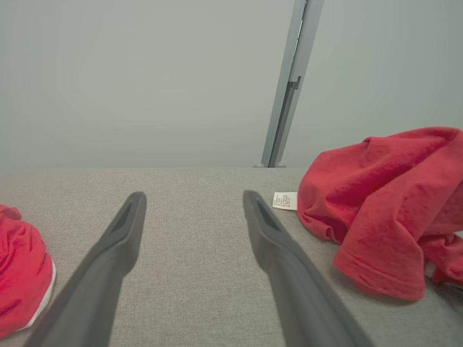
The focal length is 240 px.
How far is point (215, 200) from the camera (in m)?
0.337
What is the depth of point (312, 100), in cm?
70.4
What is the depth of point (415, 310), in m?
0.206
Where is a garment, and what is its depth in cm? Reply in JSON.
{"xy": [392, 205], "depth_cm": 19.5}
